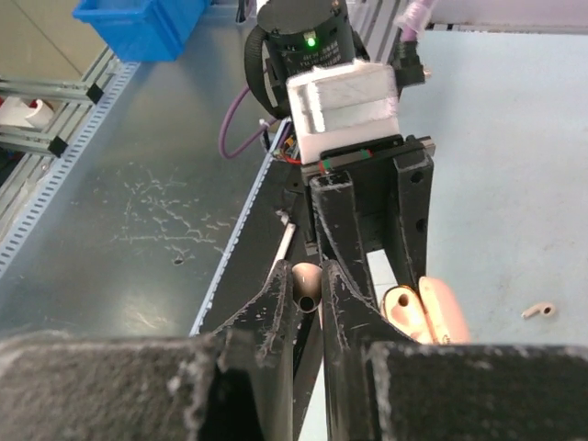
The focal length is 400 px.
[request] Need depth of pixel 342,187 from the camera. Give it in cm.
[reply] 21.0 cm
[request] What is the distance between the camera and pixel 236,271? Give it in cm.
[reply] 50.0 cm
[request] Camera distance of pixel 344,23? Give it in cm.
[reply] 24.0 cm
